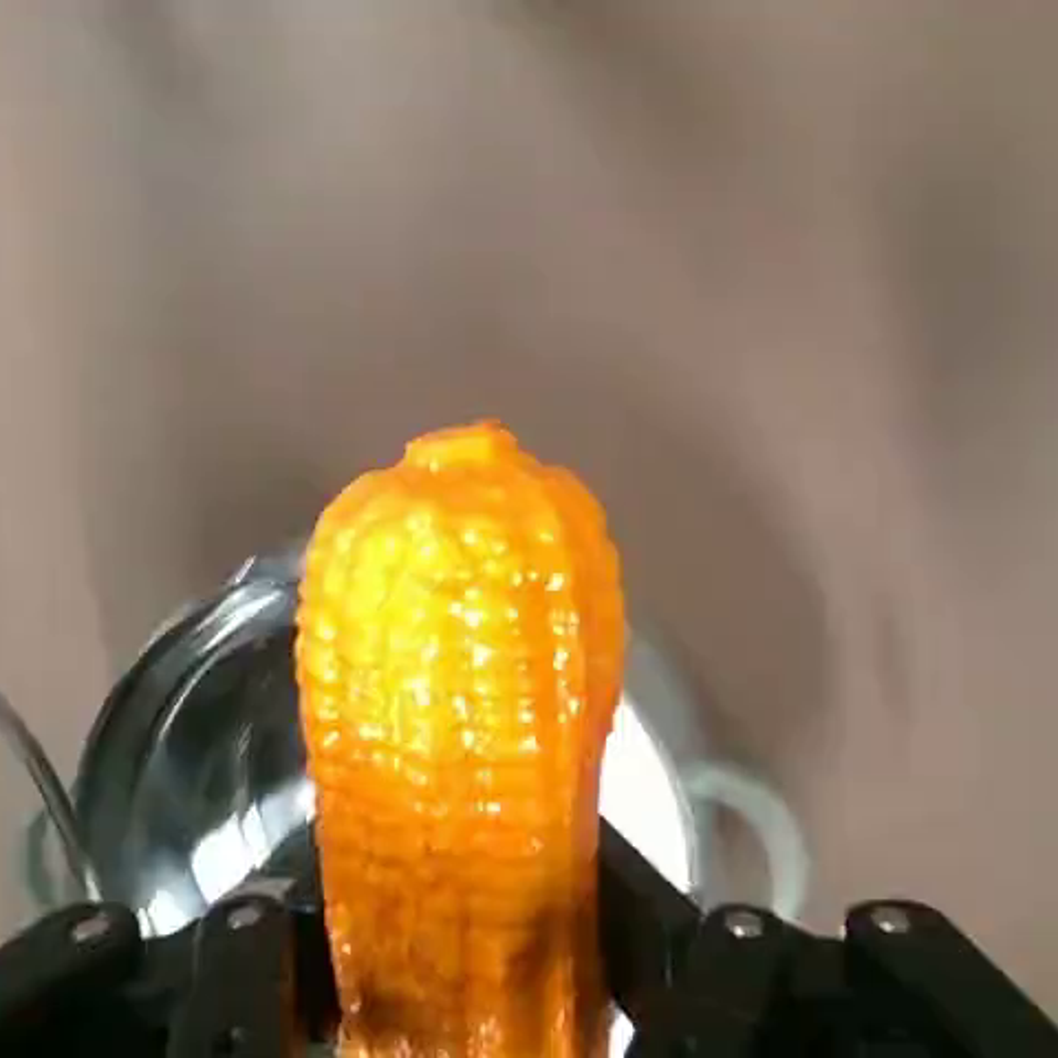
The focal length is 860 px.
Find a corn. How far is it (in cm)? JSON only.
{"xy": [459, 644], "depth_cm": 9.6}
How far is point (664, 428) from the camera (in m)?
0.410
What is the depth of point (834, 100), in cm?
38.5
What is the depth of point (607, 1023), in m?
0.081
